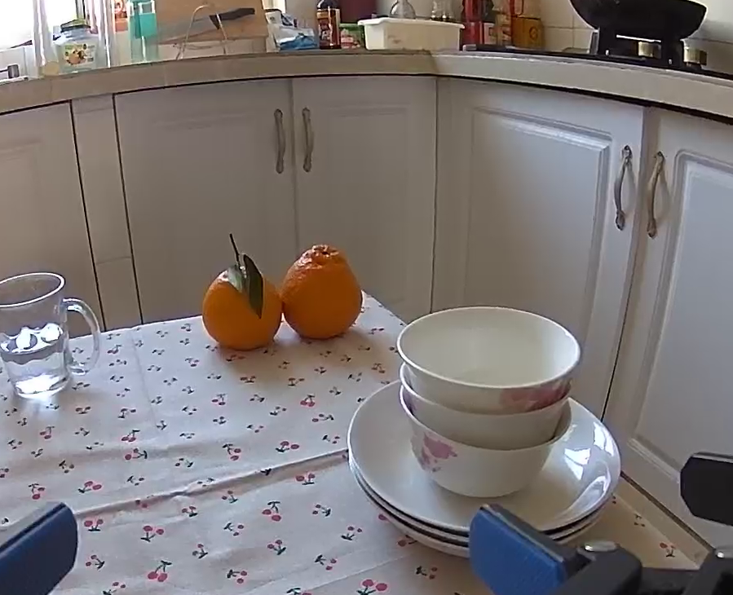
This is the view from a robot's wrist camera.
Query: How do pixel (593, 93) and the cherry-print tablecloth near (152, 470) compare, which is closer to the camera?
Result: The cherry-print tablecloth near (152, 470)
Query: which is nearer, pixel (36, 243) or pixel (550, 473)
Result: Pixel (550, 473)
